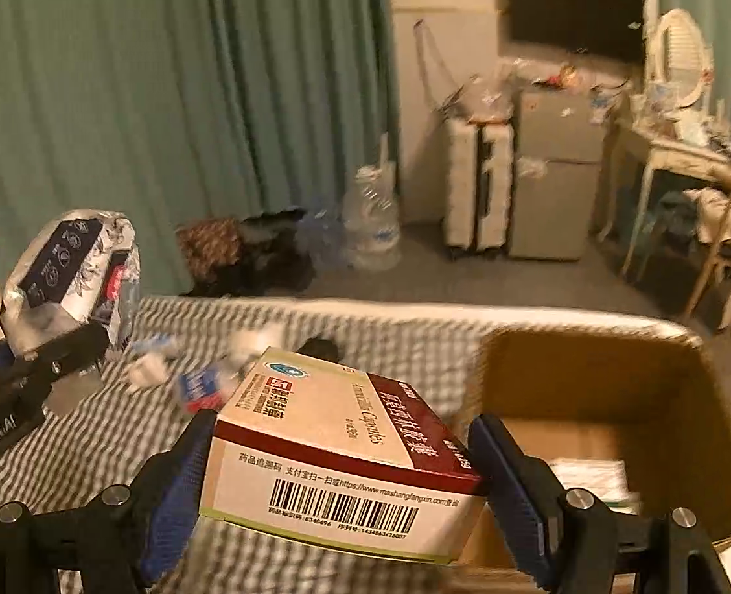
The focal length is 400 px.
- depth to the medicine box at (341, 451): 0.09 meters.
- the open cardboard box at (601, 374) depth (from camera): 0.37 meters.
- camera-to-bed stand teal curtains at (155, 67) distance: 1.26 meters.
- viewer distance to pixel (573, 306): 1.48 meters.
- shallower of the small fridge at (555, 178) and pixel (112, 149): Pixel (112, 149).
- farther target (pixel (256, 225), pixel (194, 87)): Pixel (256, 225).
